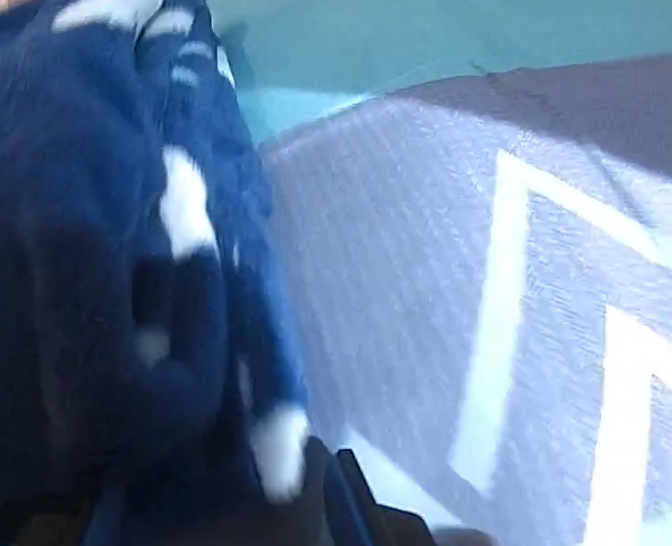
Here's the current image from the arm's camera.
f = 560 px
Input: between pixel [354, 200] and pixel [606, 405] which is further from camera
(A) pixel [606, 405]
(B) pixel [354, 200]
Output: (B)
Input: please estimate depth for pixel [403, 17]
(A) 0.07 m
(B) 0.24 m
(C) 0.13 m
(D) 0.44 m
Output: (B)
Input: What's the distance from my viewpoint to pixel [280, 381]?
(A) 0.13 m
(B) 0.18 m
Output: (A)
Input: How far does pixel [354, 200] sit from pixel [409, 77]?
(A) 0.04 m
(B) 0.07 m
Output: (B)
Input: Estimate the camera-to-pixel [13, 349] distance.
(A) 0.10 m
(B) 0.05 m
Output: (A)
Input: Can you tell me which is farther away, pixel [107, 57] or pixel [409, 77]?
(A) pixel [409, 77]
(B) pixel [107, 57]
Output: (A)
